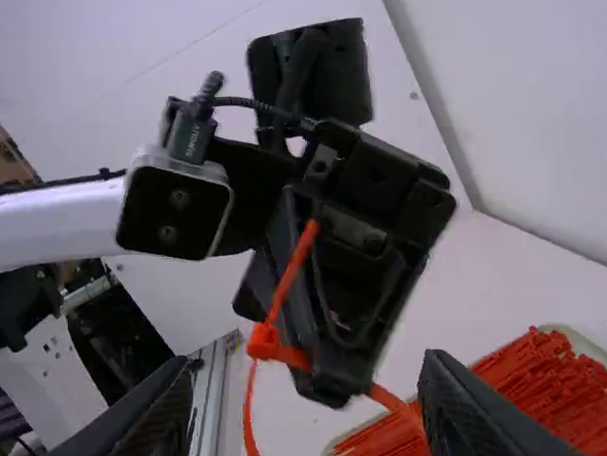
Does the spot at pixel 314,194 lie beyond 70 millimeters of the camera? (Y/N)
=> Y
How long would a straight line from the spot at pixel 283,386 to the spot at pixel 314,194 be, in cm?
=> 63.3 centimeters
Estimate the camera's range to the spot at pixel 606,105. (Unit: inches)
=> 19.0 inches
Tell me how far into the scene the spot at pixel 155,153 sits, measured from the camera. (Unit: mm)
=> 164 millimeters
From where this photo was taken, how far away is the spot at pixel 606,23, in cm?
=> 43.2 centimeters
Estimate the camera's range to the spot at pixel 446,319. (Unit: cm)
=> 66.8 centimeters
